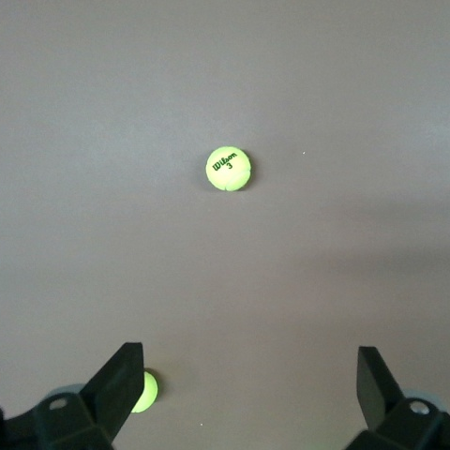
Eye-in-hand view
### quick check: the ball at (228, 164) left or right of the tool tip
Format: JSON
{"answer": "left"}

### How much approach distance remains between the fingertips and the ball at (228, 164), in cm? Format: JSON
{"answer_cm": 39}

